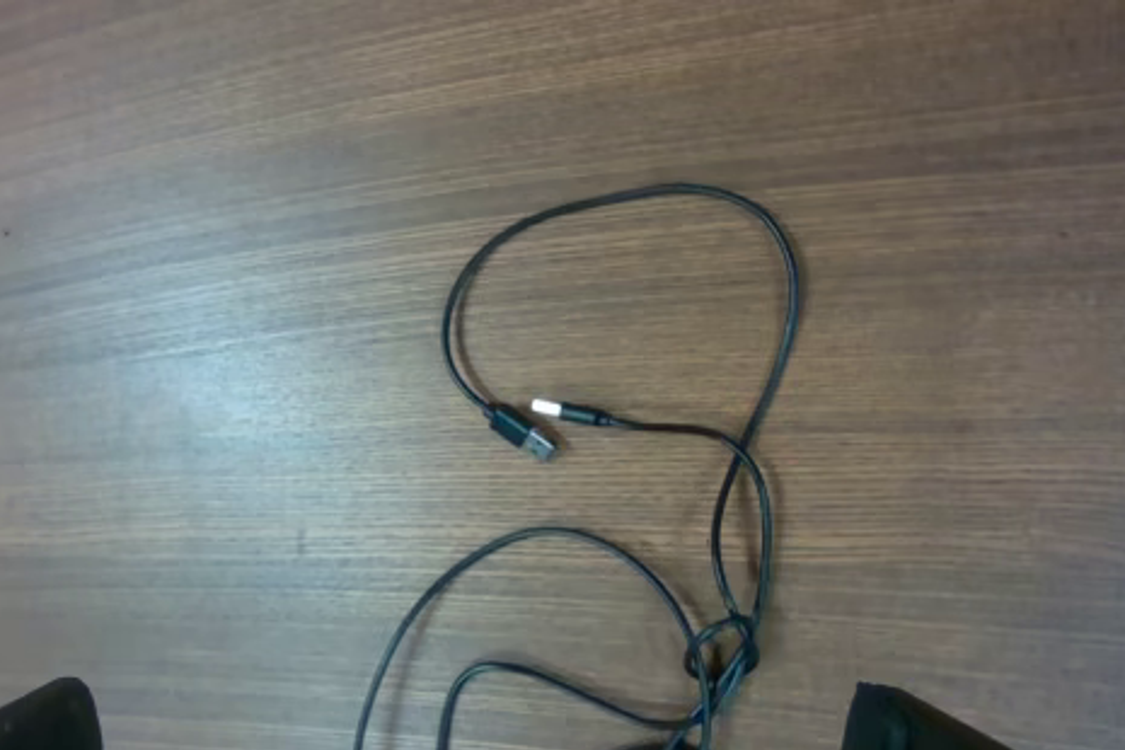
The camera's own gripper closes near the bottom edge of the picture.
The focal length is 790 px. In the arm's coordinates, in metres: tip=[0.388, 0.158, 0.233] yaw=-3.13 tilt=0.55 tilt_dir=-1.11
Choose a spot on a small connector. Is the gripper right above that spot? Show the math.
Small connector: pixel (506, 422)
Spot straight below the gripper: (634, 552)
Gap right in the picture ≈ -0.053 m
Gap up in the picture ≈ 0.055 m
Picture right, in the arm's axes = (cos(yaw), sin(yaw)) = (cos(-3.13), sin(-3.13)) = (-1.000, -0.012)
Picture up, in the arm's axes = (-sin(yaw), cos(yaw)) = (0.012, -1.000)
Move = gap right × picture right + gap up × picture up = -0.053 × (-1.000, -0.012) + 0.055 × (0.012, -1.000) = (0.054, -0.054) m
New position = tip + move = (0.388, 0.158) + (0.054, -0.054) = (0.442, 0.104) m
Distance to move = √(0.054² + (-0.054)²) = 0.076 m
Lined up (within 0.02 m)? 0.076 ≥ 0.02, so no
